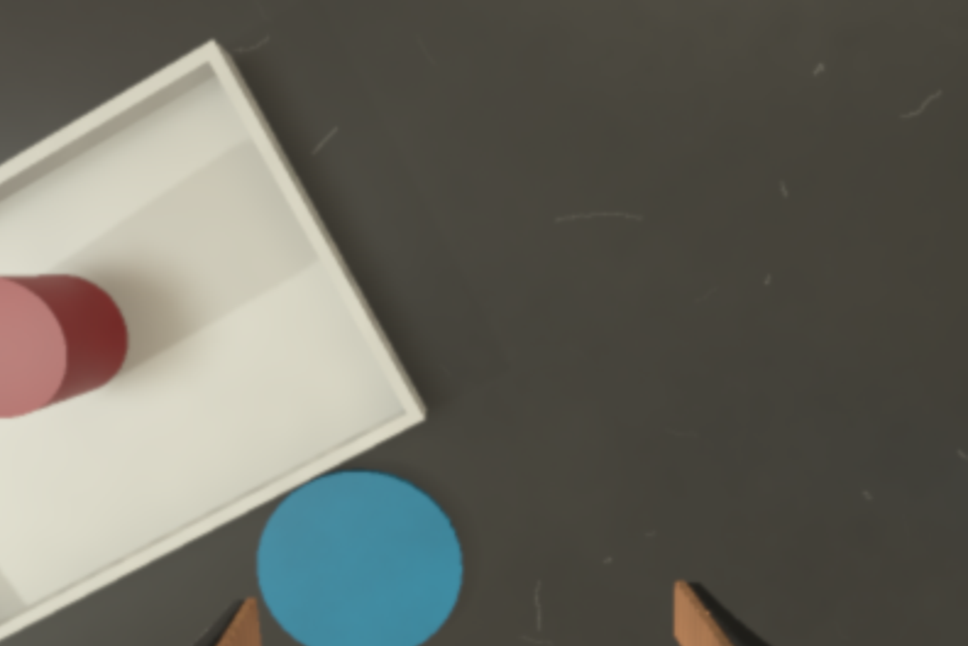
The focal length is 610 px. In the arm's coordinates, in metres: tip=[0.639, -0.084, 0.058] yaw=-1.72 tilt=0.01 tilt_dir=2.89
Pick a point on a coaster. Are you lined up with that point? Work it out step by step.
Coaster: at (360, 564)
Going straight down, the gripper lands at: (460, 427)
Error right in the image ≈ -0.046 m
Error up in the image ≈ -0.059 m
Image right, in the arm's axes = (cos(yaw), sin(yaw)) = (cos(-1.72), sin(-1.72)) = (-0.149, -0.989)
Image up, in the arm's axes = (-sin(yaw), cos(yaw)) = (0.989, -0.149)
Move = error right × image right + error up × image up = -0.046 × (-0.149, -0.989) + (-0.059) × (0.989, -0.149) = (-0.051, 0.054) m
Target = tip + move = (0.639, -0.084) + (-0.051, 0.054) = (0.588, -0.030) m
Distance to move = √((-0.051)² + 0.054²) = 0.074 m
Lined up (within 0.02 m)? 0.074 ≥ 0.02, so no
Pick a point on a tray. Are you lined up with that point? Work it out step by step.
Tray: at (184, 390)
Going straight down, the gripper lands at: (460, 427)
Error right in the image ≈ -0.114 m
Error up in the image ≈ 0.021 m
Image right, in the arm's axes = (cos(yaw), sin(yaw)) = (cos(-1.72), sin(-1.72)) = (-0.149, -0.989)
Image up, in the arm's axes = (-sin(yaw), cos(yaw)) = (0.989, -0.149)
Move = error right × image right + error up × image up = -0.114 × (-0.149, -0.989) + 0.021 × (0.989, -0.149) = (0.038, 0.110) m
Target = tip + move = (0.639, -0.084) + (0.038, 0.110) = (0.677, 0.026) m
Distance to move = √(0.038² + 0.110²) = 0.116 m
Lined up (within 0.02 m)? 0.116 ≥ 0.02, so no
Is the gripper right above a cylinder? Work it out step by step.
Cylinder: at (23, 341)
Going straight down, the gripper lands at: (460, 427)
Error right in the image ≈ -0.150 m
Error up in the image ≈ 0.048 m
Image right, in the arm's axes = (cos(yaw), sin(yaw)) = (cos(-1.72), sin(-1.72)) = (-0.149, -0.989)
Image up, in the arm's axes = (-sin(yaw), cos(yaw)) = (0.989, -0.149)
Move = error right × image right + error up × image up = -0.150 × (-0.149, -0.989) + 0.048 × (0.989, -0.149) = (0.070, 0.141) m
Target = tip + move = (0.639, -0.084) + (0.070, 0.141) = (0.709, 0.057) m
Distance to move = √(0.070² + 0.141²) = 0.157 m
Lined up (within 0.02 m)? 0.157 ≥ 0.02, so no
